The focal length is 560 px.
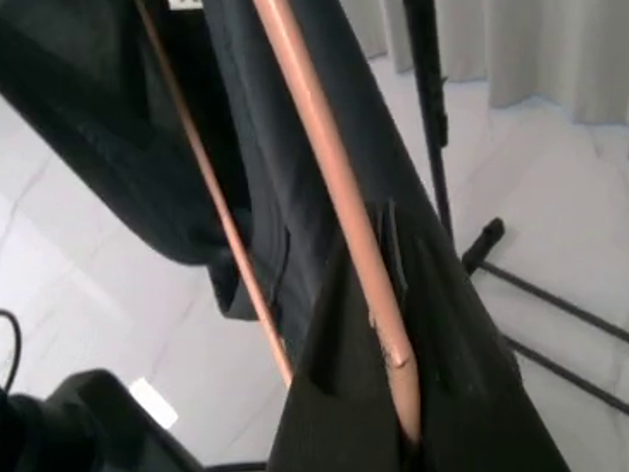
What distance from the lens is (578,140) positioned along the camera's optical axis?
148.8cm

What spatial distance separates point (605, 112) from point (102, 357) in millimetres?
1483

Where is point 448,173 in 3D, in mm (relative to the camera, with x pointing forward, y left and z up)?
(1546, -376, 176)

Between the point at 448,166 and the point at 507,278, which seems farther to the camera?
the point at 448,166

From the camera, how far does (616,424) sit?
3.453 feet

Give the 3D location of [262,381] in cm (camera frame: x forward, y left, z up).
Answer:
(131.2, 11.9, -34.1)

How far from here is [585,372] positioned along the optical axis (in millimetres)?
1126

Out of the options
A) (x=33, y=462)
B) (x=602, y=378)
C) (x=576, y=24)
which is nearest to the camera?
(x=33, y=462)

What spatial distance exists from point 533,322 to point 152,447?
0.967 meters

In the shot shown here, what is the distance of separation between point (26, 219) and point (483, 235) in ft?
4.929

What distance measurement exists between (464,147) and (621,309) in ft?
2.043

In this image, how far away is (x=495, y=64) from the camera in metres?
1.542

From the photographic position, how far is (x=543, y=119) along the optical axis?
1.563 m

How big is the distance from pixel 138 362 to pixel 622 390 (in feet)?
3.694

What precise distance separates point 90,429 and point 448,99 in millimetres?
1489

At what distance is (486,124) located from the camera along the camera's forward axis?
1613 mm

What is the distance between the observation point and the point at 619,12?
122.8cm

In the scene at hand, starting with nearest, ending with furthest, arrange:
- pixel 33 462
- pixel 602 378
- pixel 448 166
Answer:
1. pixel 33 462
2. pixel 602 378
3. pixel 448 166

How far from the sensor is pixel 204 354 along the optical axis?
4.606 ft

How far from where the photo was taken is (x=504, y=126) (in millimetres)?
1593

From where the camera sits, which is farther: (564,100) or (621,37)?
(564,100)

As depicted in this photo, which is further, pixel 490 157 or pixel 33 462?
pixel 490 157

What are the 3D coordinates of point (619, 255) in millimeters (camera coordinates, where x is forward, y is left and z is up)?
(1262, -708, -46)
